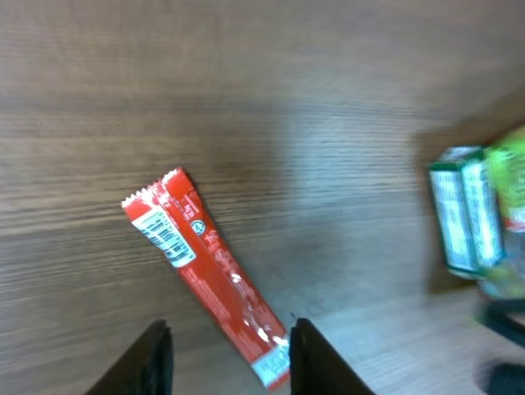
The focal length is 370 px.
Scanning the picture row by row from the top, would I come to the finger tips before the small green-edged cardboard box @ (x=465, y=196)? No.
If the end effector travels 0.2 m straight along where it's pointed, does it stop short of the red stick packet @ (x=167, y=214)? No.
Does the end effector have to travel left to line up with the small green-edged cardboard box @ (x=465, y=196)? No.
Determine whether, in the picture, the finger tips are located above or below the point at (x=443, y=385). Above.
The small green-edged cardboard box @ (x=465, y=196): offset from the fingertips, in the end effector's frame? Right by 0.164 m, down by 0.035 m, forward by 0.166 m.
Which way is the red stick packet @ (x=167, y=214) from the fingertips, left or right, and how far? Left by 0.032 m.
